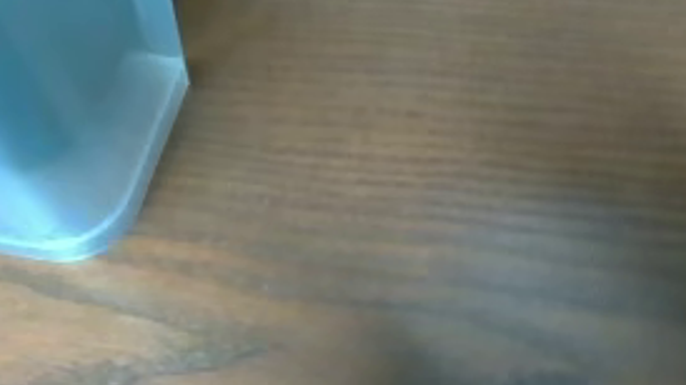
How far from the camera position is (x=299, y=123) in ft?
0.82

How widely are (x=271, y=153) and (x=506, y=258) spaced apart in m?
0.08

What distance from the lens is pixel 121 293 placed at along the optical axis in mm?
227

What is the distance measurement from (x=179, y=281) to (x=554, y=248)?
104 millimetres

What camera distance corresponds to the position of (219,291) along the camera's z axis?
22.5cm

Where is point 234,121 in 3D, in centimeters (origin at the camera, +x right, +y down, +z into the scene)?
(-3.3, -2.2, 25.3)

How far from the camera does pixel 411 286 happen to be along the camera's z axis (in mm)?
220

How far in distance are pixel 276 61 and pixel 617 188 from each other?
0.372 feet

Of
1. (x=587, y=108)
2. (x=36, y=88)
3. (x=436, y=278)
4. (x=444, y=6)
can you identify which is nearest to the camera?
(x=36, y=88)

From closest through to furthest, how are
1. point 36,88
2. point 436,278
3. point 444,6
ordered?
point 36,88
point 436,278
point 444,6

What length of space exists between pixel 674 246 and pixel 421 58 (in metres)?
0.10

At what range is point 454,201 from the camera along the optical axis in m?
0.23

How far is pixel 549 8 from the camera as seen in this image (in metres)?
0.26

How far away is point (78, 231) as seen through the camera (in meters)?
0.22

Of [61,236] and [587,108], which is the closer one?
[61,236]

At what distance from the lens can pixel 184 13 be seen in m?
0.28

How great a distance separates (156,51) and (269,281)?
0.08 metres

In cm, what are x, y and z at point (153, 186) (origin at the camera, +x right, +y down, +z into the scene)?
(-5.4, -0.2, 24.4)

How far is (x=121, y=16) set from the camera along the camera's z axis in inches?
8.98

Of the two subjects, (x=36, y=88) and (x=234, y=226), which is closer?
(x=36, y=88)

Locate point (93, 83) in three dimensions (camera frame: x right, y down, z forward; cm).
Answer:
(-6.5, -2.9, 22.1)

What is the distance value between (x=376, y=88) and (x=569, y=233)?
0.247ft
